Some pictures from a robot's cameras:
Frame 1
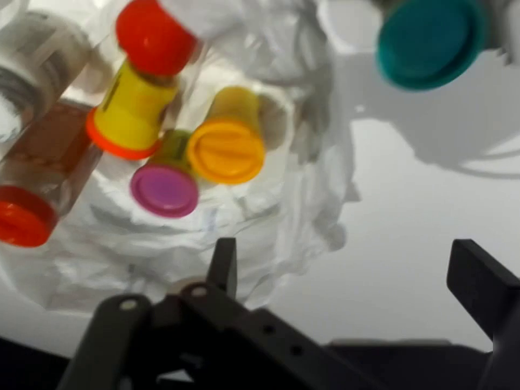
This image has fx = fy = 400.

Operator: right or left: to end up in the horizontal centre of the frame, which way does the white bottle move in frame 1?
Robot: Right.
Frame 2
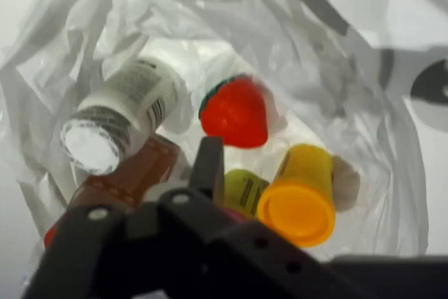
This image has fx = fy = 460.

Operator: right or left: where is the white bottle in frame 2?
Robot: Left.
